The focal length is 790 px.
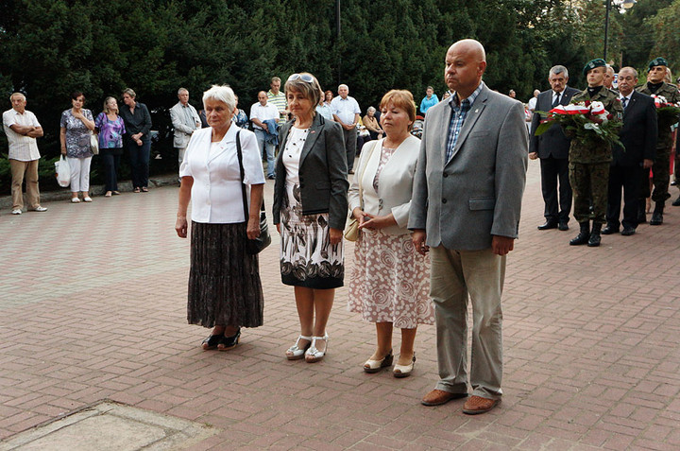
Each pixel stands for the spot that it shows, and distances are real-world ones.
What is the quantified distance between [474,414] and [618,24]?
56.6 metres

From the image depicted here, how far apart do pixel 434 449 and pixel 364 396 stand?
902 millimetres

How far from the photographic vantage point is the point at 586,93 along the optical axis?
10250 millimetres

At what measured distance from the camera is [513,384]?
5.00m

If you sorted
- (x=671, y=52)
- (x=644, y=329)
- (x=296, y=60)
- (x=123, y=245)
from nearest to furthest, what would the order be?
(x=644, y=329), (x=123, y=245), (x=296, y=60), (x=671, y=52)

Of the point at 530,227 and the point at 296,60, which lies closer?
the point at 530,227

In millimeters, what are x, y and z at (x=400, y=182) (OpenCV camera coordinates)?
(399, -278, 5148)

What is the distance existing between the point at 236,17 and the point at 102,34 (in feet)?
15.7

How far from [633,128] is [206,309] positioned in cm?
692

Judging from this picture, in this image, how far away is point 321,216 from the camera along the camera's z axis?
18.2 feet

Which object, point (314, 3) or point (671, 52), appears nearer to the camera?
point (314, 3)

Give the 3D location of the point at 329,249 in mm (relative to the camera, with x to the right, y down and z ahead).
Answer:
(-77, 167, 5562)

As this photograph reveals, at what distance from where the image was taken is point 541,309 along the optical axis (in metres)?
6.83

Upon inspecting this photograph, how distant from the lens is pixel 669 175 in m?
11.7

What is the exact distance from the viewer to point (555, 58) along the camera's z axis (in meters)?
40.6

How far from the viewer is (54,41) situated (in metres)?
14.8

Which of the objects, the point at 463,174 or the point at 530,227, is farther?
the point at 530,227

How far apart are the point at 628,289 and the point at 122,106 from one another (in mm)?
11984

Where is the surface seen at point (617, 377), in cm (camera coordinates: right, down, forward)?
(180, 99, 509)

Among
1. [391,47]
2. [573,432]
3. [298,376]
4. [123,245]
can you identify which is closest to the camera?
[573,432]

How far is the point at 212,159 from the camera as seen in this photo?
18.8ft

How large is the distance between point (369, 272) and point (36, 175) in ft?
34.0

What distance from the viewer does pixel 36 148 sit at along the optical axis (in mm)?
13922
